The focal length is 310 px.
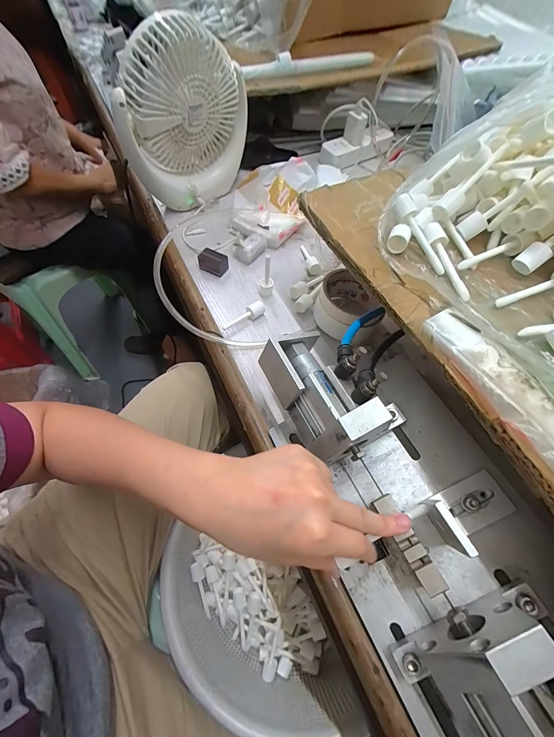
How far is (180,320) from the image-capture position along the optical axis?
1.232ft

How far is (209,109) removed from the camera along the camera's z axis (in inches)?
17.52

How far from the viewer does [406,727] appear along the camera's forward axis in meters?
0.217

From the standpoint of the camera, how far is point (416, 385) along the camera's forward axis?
1.005 feet

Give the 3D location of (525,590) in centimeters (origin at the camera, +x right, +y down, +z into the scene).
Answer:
(17.6, 15.8, 21.8)

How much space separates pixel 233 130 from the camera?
19.65 inches

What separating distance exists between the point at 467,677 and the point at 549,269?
308 mm

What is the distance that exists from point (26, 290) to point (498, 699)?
3.729ft

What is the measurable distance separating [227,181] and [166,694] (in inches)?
28.13

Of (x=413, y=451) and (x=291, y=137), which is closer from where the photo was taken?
(x=413, y=451)

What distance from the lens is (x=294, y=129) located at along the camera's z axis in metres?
0.711

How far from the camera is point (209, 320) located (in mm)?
409

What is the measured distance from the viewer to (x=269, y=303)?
43.6cm

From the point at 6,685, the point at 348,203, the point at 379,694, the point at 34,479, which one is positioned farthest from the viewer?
the point at 348,203

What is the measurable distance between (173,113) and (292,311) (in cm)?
31.0

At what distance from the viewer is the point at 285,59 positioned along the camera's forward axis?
0.529 meters

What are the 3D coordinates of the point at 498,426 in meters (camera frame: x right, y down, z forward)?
(0.143, 0.038, 0.202)

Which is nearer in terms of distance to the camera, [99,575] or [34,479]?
[34,479]

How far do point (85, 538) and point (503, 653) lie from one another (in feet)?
1.301

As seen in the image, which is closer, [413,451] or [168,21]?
[413,451]

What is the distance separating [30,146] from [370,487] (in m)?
0.909

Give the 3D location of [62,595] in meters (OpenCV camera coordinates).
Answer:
(-0.216, 0.230, 0.297)

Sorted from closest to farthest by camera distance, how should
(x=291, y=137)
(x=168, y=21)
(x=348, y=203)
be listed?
(x=348, y=203), (x=168, y=21), (x=291, y=137)
